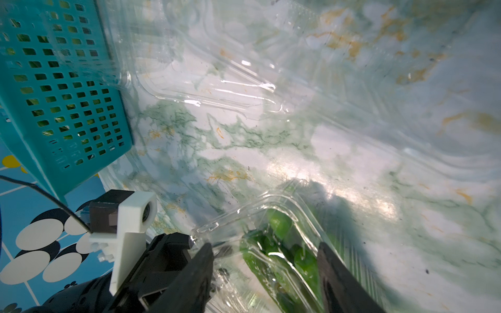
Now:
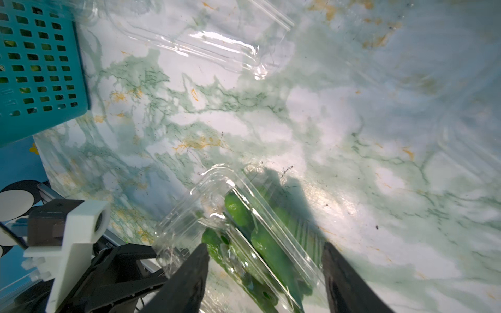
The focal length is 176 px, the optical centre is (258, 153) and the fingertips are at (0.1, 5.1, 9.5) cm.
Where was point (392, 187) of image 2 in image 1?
[444, 232]
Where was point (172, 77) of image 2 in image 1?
[198, 117]
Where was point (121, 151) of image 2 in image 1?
[161, 180]
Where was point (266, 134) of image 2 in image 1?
[292, 170]
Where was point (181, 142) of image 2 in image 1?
[211, 174]
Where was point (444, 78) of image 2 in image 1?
out of view
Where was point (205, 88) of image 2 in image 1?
[229, 126]
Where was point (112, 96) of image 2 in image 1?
[150, 134]
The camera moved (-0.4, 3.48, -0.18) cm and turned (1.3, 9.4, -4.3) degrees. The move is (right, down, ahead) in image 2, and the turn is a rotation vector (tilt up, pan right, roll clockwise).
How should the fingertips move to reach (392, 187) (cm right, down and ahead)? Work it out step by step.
In image 1: (444, 232)
Lens distortion: small
With the camera's turn undone = (444, 232) rotated by (-1.3, -9.4, 4.3) degrees = (388, 237)
Parallax in y = 237 - 187 = 50 px
Pixels from centre = 237 - 153 = 84 px
Depth = (focal length * move down - pixels from centre * move ahead) / parallax = (176 * 3.48 - 84 * (-0.18)) / 50 = (612.48 - (-15.12)) / 50 = 627.6 / 50 = 12.6 cm
Right of the camera = (x - centre x) * depth / focal length = (392 - 258) * 12.6 / 176 = 9.6 cm
Down from the camera = (y - centre y) * depth / focal length = (187 - 153) * 12.6 / 176 = 2.4 cm
From the fingertips = (right, down, depth) - fingertips = (9.6, 2.4, 12.6) - (0.1, 5.1, 9.5) = (9.5, -2.7, 3.1) cm
Between the fingers? no
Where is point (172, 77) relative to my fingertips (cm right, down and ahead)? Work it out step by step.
In image 1: (198, 117)
Lens distortion: small
With the camera's turn undone = (198, 117) rotated by (-1.3, -9.4, 4.3) degrees = (167, 113)
Parallax in y = 113 - 77 = 36 px
Pixels from centre = 113 - 153 = -40 px
Depth = (focal length * move down - pixels from centre * move ahead) / parallax = (176 * 3.48 - (-40) * (-0.18)) / 36 = (612.48 - 7.2) / 36 = 605.28 / 36 = 16.8 cm
Right of the camera: about -8.3 cm
Down from the camera: about -6.9 cm
From the fingertips = (right, down, depth) - fingertips = (-8.3, -6.9, 16.8) - (0.1, 5.1, 9.5) = (-8.4, -12.0, 7.3) cm
Between the fingers? no
